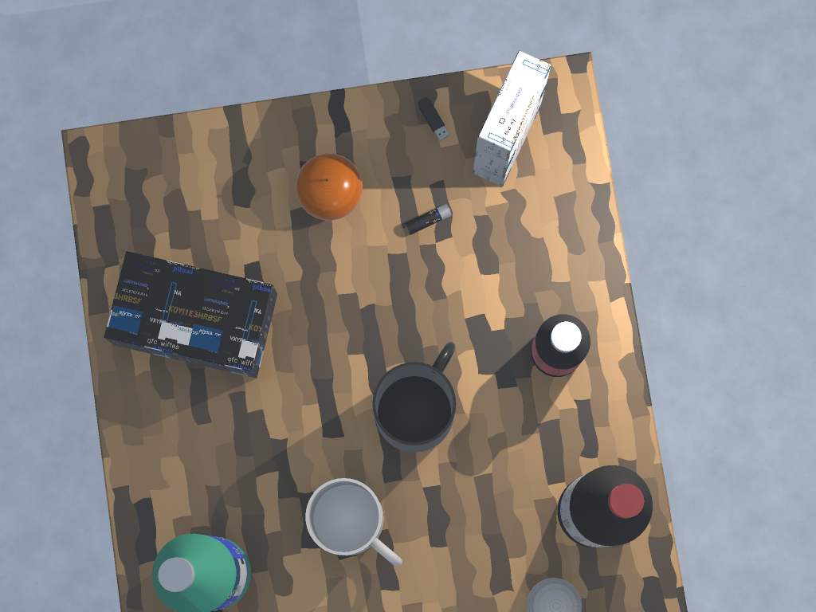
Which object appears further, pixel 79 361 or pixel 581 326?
pixel 79 361

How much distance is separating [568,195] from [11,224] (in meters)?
1.262

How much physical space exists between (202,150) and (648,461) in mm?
587

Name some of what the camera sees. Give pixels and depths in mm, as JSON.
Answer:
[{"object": "battery", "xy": [428, 219], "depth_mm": 1859}]

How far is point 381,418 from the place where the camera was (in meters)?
1.837

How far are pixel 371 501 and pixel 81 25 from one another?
53.26 inches

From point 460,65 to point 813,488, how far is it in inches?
35.27

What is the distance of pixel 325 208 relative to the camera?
5.971 ft

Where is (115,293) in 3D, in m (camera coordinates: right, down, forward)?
(-0.303, -0.013, 1.796)

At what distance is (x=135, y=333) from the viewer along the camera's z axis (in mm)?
1789

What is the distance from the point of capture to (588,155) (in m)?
1.882

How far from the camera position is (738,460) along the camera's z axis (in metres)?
2.767

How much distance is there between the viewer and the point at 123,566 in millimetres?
1820

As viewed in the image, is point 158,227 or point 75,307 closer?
point 158,227

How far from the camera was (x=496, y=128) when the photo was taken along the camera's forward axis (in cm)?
171.9

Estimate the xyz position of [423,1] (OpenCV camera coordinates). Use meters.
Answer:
(0.026, -0.507, 2.884)

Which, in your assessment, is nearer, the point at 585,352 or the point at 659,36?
the point at 585,352

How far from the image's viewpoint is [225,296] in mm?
1795
